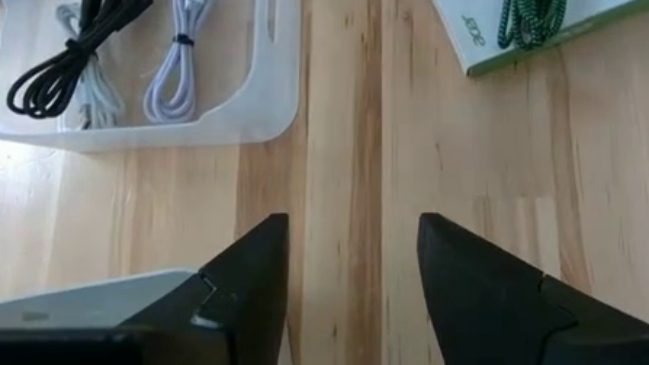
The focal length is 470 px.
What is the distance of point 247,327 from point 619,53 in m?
0.257

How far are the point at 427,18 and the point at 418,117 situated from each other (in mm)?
61

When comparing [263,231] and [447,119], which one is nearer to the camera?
[263,231]

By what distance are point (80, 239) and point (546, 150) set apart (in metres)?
0.291

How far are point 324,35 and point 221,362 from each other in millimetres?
262

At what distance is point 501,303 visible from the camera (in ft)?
0.233

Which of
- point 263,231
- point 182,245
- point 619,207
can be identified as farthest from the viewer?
point 182,245

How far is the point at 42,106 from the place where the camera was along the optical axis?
291mm

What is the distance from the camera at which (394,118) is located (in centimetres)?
26.9

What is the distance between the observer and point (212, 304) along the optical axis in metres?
0.065

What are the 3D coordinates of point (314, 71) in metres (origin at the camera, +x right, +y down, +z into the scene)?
(-0.006, -0.068, 0.288)

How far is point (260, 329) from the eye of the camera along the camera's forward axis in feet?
0.236

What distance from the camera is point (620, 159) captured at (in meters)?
0.234

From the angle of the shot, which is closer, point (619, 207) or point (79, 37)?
point (619, 207)

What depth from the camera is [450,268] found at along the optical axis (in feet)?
0.290

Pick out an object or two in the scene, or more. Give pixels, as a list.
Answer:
- white cable [179, 44]
- black cable [84, 38]

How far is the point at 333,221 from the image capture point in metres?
0.268

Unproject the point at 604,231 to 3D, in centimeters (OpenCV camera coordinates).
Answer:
(13.6, 2.4, 23.1)
